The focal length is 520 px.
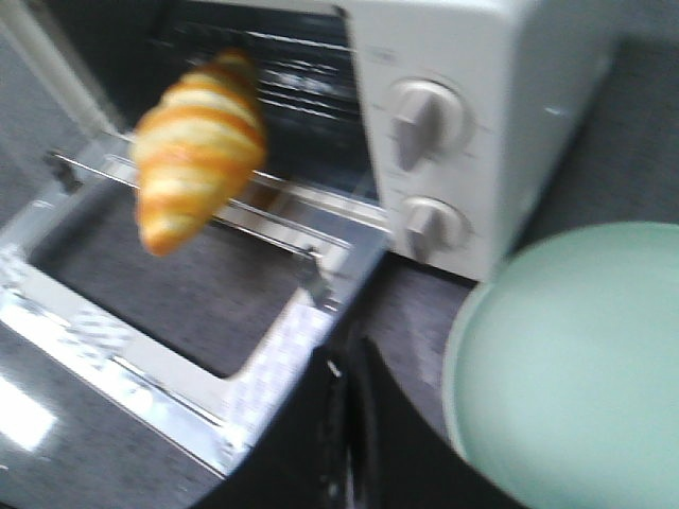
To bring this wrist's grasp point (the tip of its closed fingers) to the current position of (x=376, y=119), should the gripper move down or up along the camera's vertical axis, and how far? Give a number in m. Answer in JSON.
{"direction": "up", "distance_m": 0.087}

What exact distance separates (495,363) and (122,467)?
0.750 ft

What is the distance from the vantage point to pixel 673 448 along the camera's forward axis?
0.841ft

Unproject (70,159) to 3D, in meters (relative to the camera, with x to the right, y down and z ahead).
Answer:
(-0.208, -0.065, 0.413)

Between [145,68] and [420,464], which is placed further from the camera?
[145,68]

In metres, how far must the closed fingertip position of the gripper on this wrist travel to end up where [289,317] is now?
0.193

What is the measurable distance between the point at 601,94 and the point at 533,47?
0.255 meters

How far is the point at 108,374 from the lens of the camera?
31.5cm

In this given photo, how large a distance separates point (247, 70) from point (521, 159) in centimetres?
19.6

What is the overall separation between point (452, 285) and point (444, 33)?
190 mm

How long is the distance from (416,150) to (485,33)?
53 mm

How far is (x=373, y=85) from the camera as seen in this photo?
21.5 centimetres

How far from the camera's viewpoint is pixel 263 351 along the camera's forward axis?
0.299 m

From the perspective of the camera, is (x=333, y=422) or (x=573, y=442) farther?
(x=573, y=442)

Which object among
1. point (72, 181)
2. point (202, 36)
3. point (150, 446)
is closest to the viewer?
point (150, 446)

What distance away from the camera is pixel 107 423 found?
1.096 feet

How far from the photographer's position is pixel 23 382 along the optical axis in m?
0.367

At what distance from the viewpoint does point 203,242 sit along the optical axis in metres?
0.404

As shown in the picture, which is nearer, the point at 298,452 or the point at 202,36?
the point at 298,452

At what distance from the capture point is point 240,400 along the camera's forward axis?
11.25 inches

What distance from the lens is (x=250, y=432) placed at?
27.3 cm

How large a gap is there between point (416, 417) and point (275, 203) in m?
0.286

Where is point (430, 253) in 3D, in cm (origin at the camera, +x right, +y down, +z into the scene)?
(5.0, 0.6, 27.6)

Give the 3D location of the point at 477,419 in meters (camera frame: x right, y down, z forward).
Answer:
(0.074, 0.092, 0.274)

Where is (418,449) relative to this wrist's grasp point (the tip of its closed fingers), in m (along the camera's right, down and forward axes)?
(0.009, -0.003, -0.043)

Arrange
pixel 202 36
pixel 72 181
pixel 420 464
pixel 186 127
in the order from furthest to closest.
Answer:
pixel 202 36, pixel 72 181, pixel 186 127, pixel 420 464

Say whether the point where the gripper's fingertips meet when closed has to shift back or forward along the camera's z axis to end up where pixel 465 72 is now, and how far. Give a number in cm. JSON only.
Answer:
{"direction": "forward", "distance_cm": 7.2}
